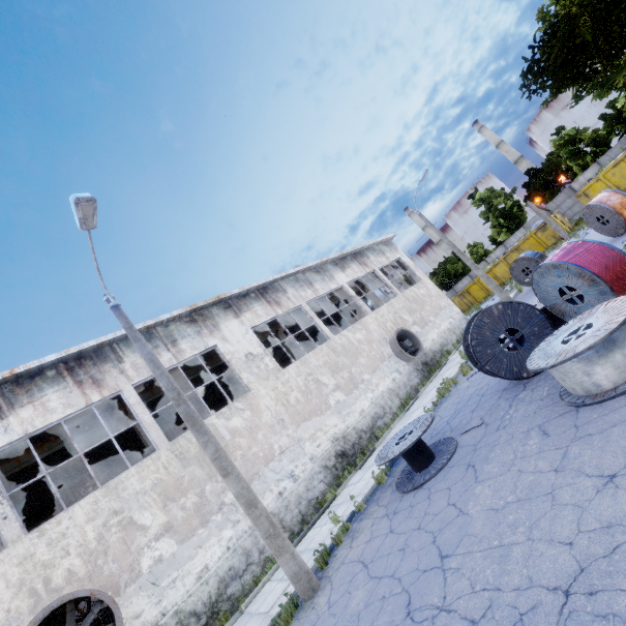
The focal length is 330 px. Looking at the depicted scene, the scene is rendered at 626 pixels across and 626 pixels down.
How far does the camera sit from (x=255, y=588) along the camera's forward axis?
10.3 m

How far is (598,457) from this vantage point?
443 centimetres

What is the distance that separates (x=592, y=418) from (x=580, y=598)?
311 cm

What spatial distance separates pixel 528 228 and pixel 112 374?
44530 millimetres

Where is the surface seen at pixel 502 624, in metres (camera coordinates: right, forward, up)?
(2.00, 3.41, -3.29)

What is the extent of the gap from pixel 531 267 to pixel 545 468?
1887cm

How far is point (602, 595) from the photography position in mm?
2949

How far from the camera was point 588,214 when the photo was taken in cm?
1583

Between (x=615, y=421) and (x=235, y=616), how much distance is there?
10.5m

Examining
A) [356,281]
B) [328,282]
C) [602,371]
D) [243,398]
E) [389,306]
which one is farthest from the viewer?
[356,281]

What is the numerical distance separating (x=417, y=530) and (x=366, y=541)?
5.71ft

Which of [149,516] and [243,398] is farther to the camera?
[243,398]

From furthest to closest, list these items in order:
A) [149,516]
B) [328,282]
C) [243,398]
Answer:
1. [328,282]
2. [243,398]
3. [149,516]

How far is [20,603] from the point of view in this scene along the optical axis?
26.9 feet

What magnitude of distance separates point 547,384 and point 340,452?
924cm

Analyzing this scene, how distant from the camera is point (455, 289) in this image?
155 ft

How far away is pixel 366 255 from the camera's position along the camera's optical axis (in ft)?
82.6

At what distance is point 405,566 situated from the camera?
5.55 meters

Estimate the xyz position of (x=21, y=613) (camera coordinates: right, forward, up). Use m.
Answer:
(-7.13, 8.10, -7.35)

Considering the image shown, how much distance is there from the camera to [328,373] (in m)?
16.8

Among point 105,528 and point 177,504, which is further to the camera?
point 177,504

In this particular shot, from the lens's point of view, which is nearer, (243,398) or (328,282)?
(243,398)

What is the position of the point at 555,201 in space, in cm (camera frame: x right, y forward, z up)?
(2717, 3687, 1249)
